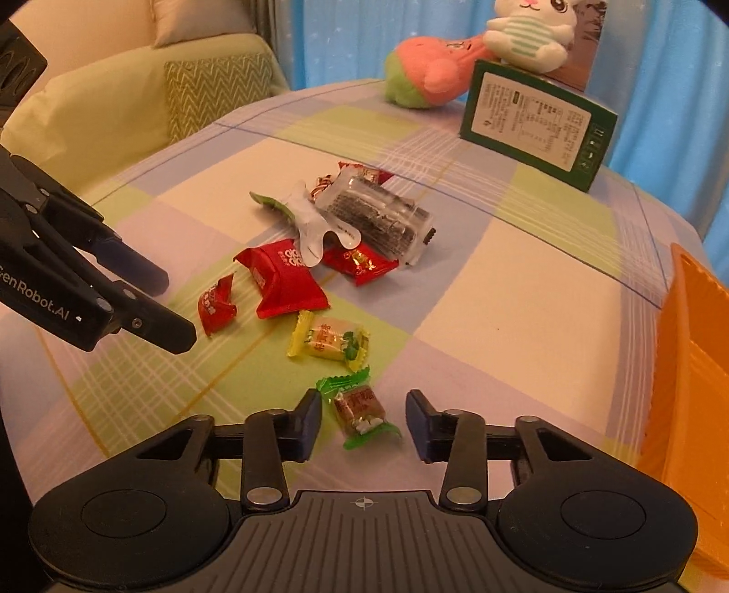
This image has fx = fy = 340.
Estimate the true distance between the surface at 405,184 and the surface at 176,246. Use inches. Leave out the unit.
8.9

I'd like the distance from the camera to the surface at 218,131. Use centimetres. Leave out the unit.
40.9

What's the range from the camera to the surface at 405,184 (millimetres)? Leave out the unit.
329

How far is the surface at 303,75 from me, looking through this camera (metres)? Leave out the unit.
1.181

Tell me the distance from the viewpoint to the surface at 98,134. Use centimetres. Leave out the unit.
79.9

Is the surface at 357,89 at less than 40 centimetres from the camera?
nope

